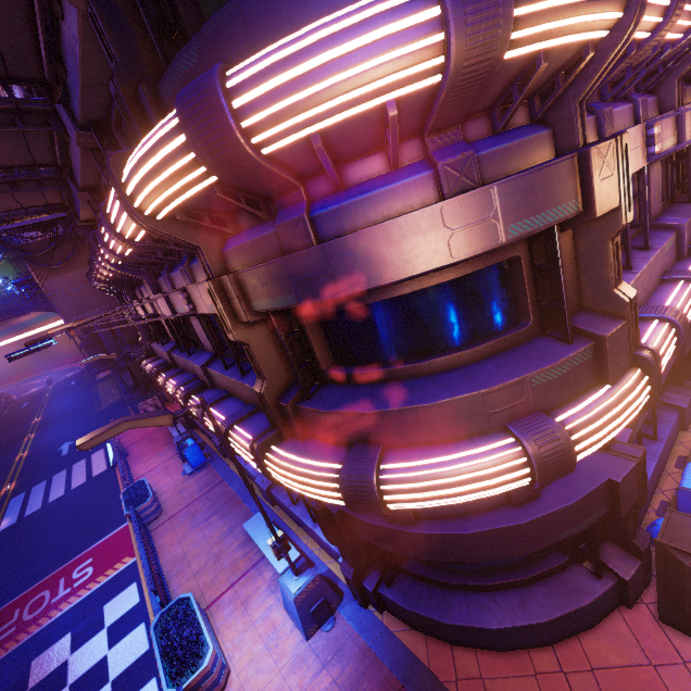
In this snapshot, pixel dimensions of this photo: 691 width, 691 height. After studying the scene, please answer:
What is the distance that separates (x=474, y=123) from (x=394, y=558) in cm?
781

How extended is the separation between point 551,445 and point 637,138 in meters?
5.16

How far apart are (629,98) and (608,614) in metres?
9.21

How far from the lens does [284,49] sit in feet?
9.56

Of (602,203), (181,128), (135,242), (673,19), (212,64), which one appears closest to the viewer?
(181,128)

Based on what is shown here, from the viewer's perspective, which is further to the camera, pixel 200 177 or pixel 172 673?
pixel 172 673

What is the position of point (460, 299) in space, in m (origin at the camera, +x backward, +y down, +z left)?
(-4.76, -0.63, -1.57)

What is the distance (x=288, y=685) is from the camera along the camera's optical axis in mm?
6896

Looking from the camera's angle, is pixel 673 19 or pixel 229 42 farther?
pixel 673 19

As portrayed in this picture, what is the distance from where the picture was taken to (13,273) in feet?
153

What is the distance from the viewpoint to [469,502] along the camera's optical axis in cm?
548

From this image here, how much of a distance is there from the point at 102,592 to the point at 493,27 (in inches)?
630

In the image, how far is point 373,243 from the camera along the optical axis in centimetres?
389

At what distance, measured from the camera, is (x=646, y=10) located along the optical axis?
3922mm

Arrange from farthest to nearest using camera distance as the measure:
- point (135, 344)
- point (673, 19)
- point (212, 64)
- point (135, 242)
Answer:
point (135, 344)
point (135, 242)
point (673, 19)
point (212, 64)

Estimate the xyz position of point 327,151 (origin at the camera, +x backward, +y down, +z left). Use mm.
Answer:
(-3649, -2031, 188)

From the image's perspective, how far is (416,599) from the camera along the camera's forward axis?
6878 millimetres

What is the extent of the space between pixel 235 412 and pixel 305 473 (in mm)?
3205

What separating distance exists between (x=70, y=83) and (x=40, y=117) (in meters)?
2.62

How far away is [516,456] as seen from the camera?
4261mm

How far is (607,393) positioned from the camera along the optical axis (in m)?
4.61

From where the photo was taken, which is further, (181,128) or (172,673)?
(172,673)

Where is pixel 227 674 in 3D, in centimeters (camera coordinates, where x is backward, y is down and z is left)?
(-737, 699, 251)
